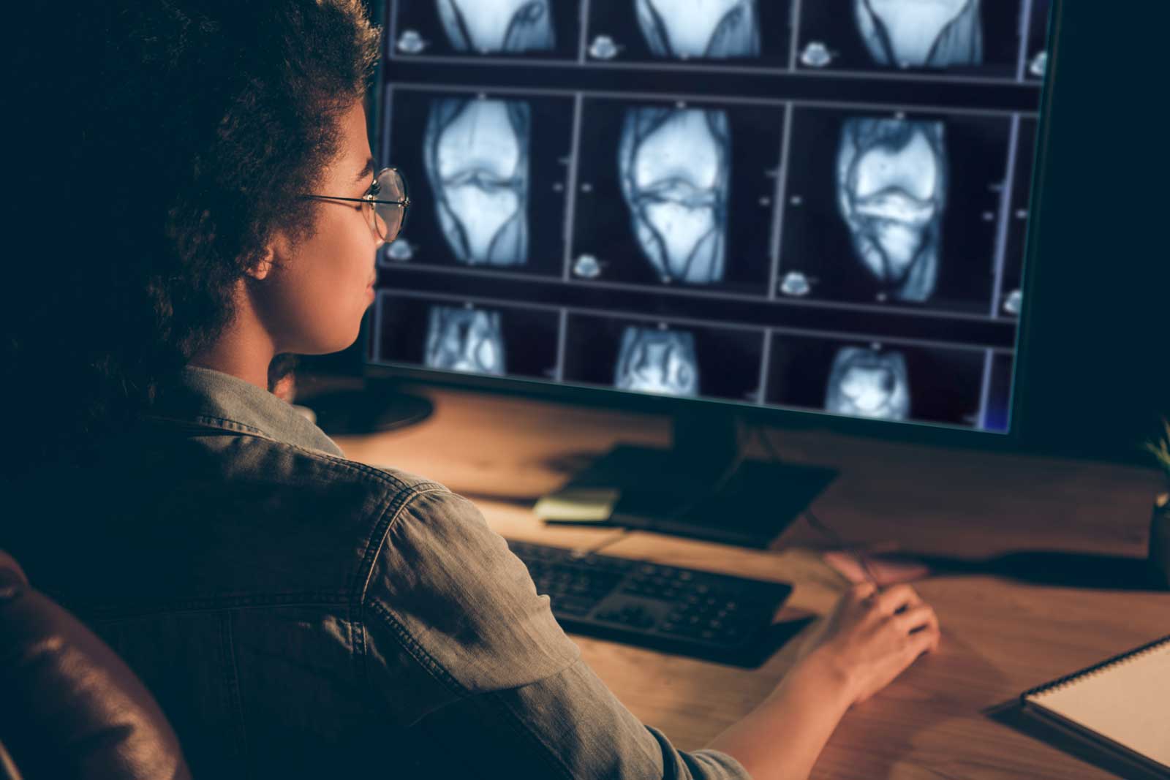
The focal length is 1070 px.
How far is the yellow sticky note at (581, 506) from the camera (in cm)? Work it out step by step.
Edge pixels: (534, 506), (615, 506)
Physical span ~ 9.9 cm
Apparent span = 615 - 534 = 81 px
Distance from the camera = focal length * physical span / apparent span = 1070 * 9.9 / 81 = 130.8 cm
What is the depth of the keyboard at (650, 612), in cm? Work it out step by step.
Edge pixels: (508, 546), (791, 592)
Physical span ~ 28.0 cm
Apparent span = sqrt((791 - 508)**2 + (592 - 546)**2) = 287 px
Distance from the camera = focal length * physical span / apparent span = 1070 * 28.0 / 287 = 104.4 cm
